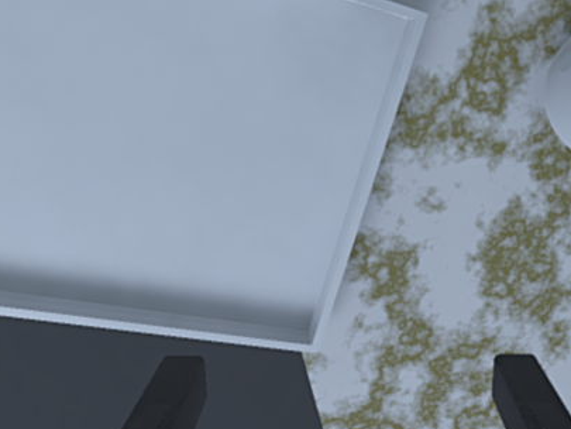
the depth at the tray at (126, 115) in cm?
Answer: About 16.5 centimetres.
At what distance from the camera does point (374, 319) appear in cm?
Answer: About 20.8 centimetres.
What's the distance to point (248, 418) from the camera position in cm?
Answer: About 21.9 centimetres.
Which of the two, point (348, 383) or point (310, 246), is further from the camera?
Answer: Point (348, 383).
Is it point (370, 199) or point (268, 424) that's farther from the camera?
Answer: Point (268, 424).
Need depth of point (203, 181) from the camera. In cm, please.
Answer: About 17.6 centimetres.
